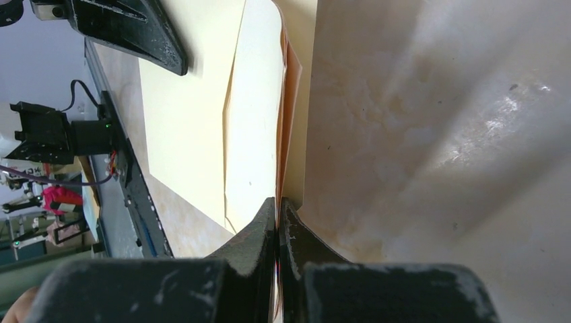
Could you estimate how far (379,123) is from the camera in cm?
13.4

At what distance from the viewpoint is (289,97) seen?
11.7 centimetres

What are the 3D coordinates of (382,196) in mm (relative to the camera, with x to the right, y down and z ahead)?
(46, 16, 137)

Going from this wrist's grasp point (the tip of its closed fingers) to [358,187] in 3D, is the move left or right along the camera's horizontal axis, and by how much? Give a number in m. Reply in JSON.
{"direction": "right", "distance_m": 0.041}

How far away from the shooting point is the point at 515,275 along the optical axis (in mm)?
101

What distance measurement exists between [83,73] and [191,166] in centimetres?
70.9

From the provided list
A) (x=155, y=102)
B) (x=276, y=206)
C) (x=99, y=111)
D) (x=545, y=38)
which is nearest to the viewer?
(x=545, y=38)

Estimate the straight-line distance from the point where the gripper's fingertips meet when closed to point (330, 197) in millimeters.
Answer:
32

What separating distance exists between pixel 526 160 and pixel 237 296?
0.337 feet

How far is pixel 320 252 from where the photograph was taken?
8.1cm

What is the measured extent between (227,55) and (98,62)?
1.921 feet

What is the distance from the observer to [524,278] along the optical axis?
0.325ft

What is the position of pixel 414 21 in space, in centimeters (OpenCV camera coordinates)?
(5.2, -5.7, 11.6)

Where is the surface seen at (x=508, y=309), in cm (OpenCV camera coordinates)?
(8.1, 5.3, 10.4)

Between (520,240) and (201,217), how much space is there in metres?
0.263

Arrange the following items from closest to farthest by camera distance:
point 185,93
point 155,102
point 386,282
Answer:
point 386,282, point 185,93, point 155,102

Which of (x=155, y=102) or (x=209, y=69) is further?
(x=155, y=102)

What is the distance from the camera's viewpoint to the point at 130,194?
49.9 cm

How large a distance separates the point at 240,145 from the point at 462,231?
120mm

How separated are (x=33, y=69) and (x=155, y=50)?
718 millimetres

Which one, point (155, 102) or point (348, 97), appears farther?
point (155, 102)

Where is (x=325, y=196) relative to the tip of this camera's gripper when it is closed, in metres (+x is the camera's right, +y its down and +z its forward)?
(0.026, -0.002, 0.016)

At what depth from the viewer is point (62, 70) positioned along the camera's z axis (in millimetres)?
698

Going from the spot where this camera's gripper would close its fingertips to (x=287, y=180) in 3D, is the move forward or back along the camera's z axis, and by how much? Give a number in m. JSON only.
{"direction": "back", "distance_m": 0.020}

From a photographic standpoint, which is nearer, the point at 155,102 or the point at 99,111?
the point at 155,102

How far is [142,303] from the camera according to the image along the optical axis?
0.100ft

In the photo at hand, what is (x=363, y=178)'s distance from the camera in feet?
0.472
